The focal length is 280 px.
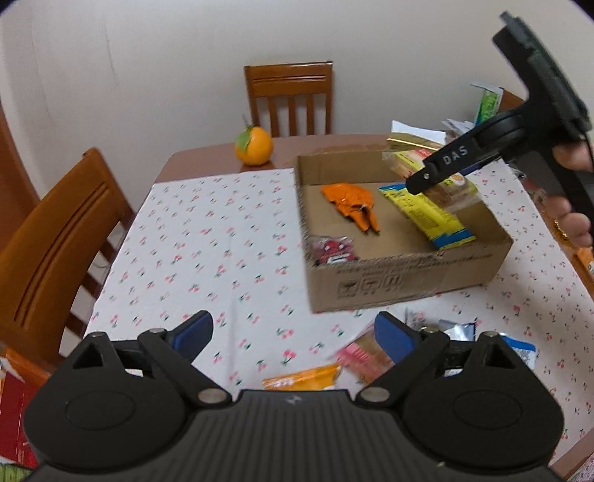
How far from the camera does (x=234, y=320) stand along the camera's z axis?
0.974 ft

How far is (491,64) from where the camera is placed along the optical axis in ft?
3.163

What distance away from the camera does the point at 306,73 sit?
102.7cm

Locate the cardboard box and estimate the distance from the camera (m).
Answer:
[405, 282], 0.274 m

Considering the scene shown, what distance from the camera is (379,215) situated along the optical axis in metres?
0.399

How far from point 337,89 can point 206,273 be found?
115.9cm

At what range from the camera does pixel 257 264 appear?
1.172 feet

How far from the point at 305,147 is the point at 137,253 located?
43.0 centimetres

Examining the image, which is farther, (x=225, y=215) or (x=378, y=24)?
(x=378, y=24)

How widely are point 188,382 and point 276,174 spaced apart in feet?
1.602

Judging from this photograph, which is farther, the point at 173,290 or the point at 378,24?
the point at 378,24

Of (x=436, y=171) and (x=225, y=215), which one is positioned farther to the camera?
(x=225, y=215)

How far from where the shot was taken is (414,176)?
20.2 cm

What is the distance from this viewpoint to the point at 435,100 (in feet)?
3.825

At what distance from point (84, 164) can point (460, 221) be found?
654 millimetres

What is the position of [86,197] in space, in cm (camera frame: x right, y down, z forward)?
(-38.0, -9.5, 39.6)

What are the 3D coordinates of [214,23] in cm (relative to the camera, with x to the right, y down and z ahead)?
(-34.8, -98.3, 86.6)

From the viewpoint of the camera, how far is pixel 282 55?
1011mm
